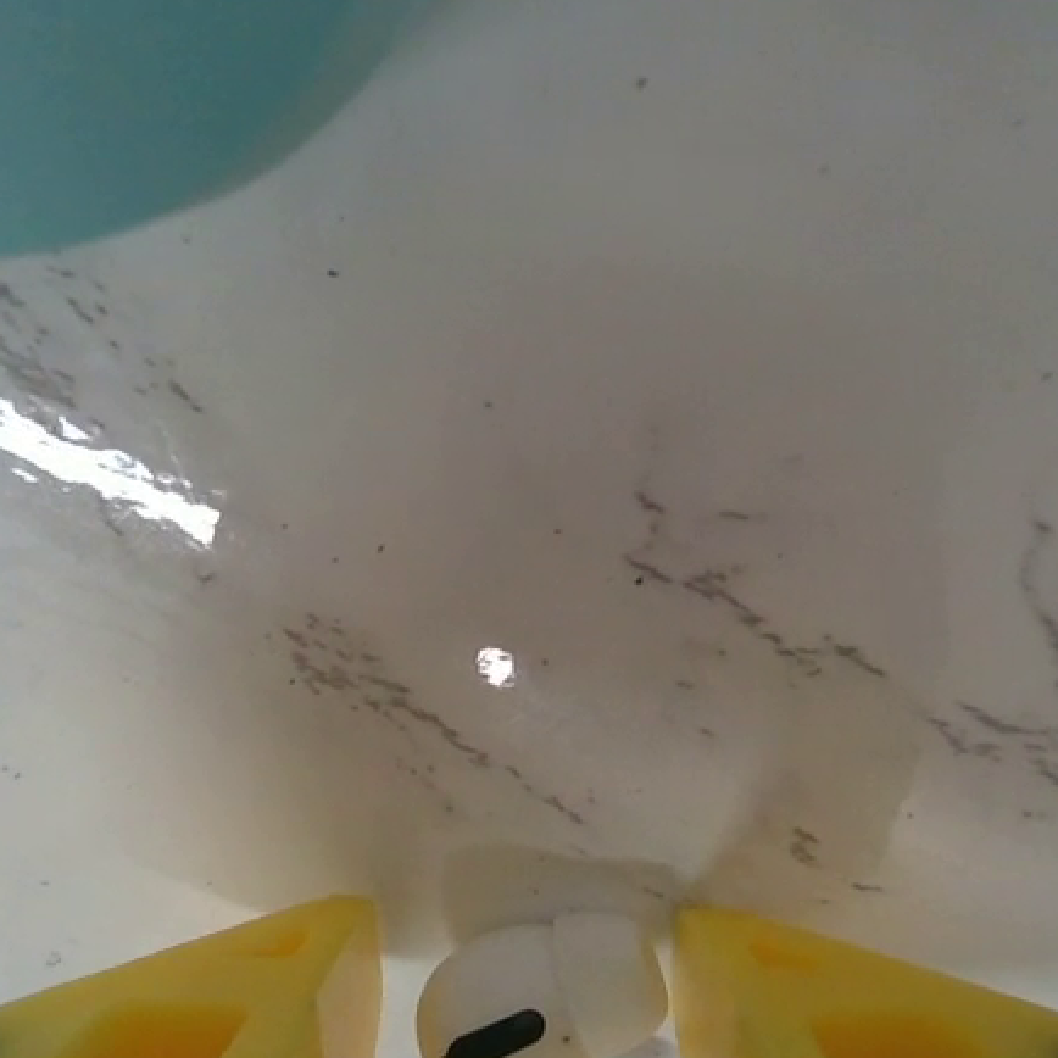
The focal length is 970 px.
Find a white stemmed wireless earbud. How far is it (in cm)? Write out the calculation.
Position in the image: (527, 1012)
Edge pixels: (422, 995), (653, 1035)
Apparent size = √((653 − 422)² + (1035 − 995)²) = 234 px
Real size ≈ 2.1 cm
Distance = focal length × real size ÷ apparent size = 970 × 2.1 ÷ 234 = 8.7 cm
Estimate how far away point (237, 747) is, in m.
0.083
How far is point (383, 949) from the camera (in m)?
0.096
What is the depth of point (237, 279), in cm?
6.1
